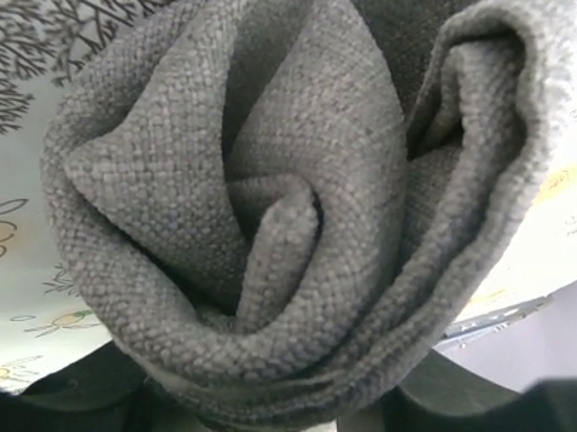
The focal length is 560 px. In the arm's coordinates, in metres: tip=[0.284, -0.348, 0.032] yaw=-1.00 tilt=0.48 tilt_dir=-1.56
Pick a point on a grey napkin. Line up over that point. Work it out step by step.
Grey napkin: pixel (294, 168)
Where the gripper would land: (256, 241)
Gap right in the image ≈ -0.002 m
Gap up in the image ≈ 0.080 m
Image right, in the arm's axes = (cos(yaw), sin(yaw)) = (cos(-1.00), sin(-1.00)) = (0.540, -0.841)
Image up, in the arm's axes = (-sin(yaw), cos(yaw)) = (0.841, 0.540)
Move = gap right × image right + gap up × image up = -0.002 × (0.540, -0.841) + 0.080 × (0.841, 0.540) = (0.066, 0.045) m
Target = tip + move = (0.284, -0.348) + (0.066, 0.045) = (0.350, -0.303) m
Distance to move = √(0.066² + 0.045²) = 0.080 m
Already lined up (within 0.02 m)? 0.080 ≥ 0.02, so no
